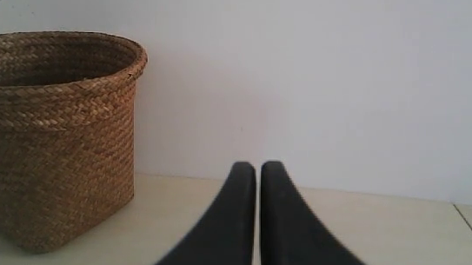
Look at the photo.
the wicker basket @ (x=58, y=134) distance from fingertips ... 44.0 cm
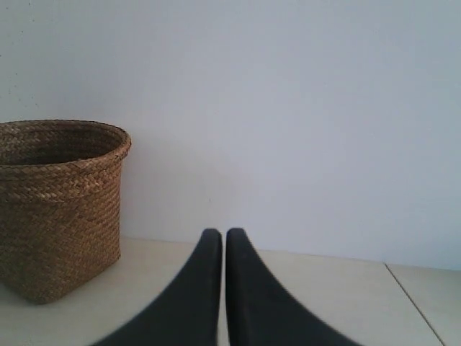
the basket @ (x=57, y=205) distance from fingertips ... 44.0 cm
